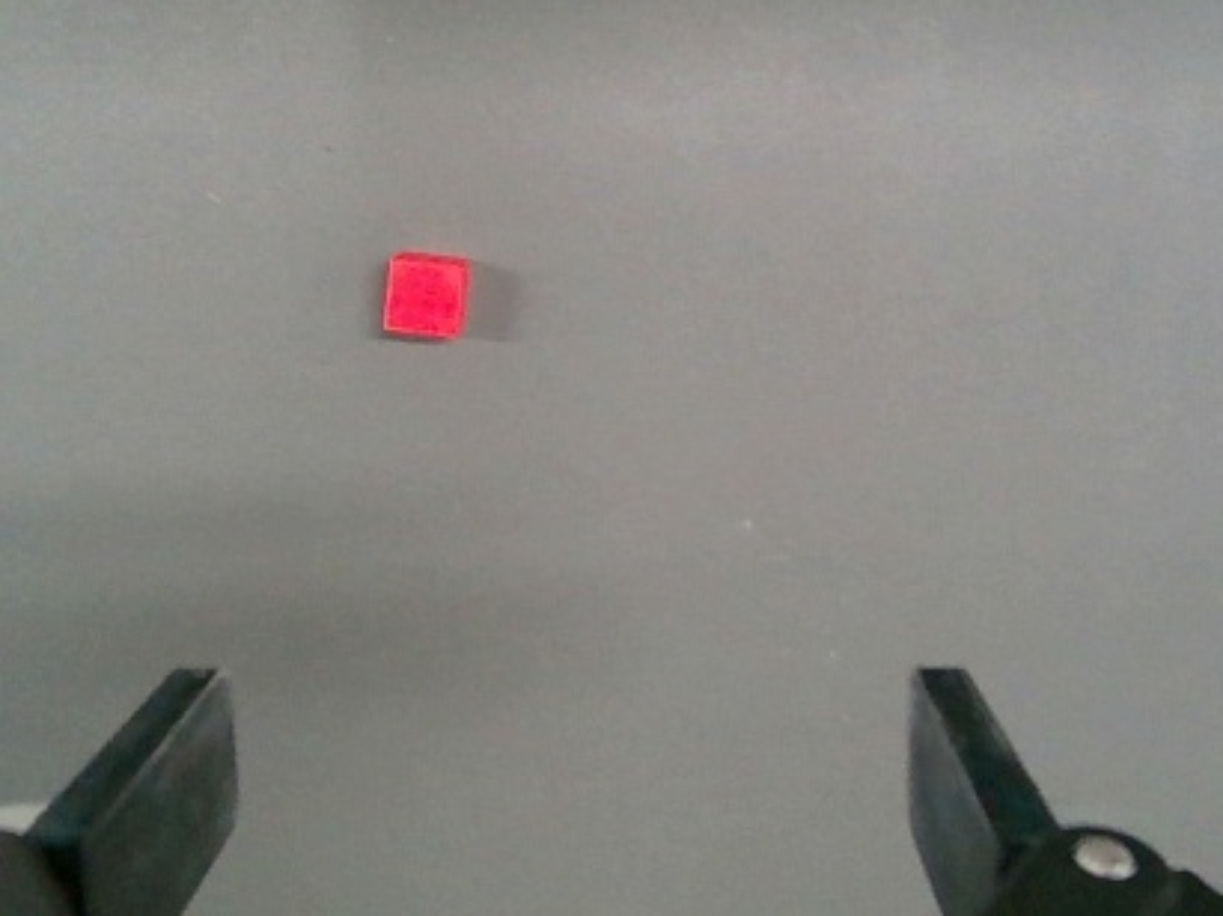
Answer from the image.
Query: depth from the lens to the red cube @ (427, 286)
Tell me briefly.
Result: About 562 mm.
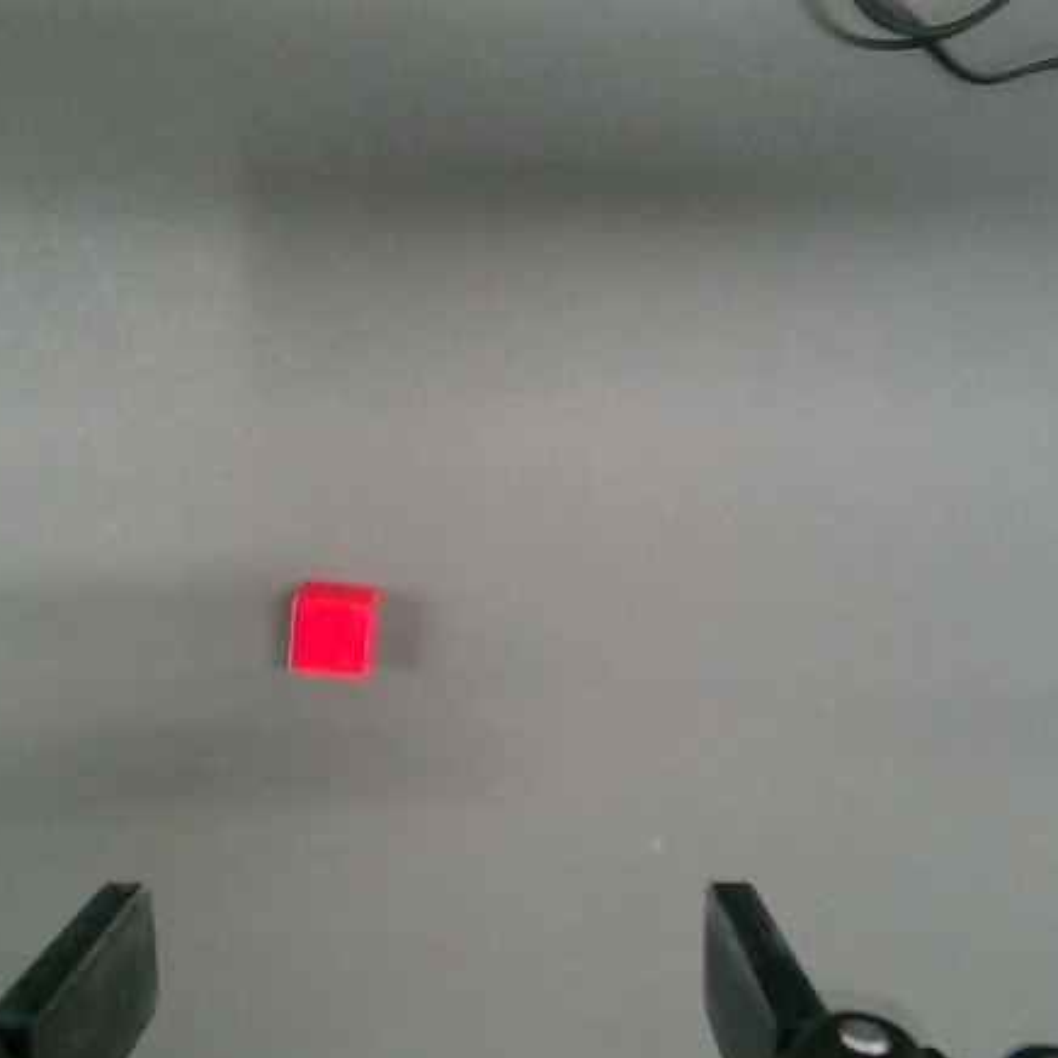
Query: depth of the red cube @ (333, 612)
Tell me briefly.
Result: About 434 mm.
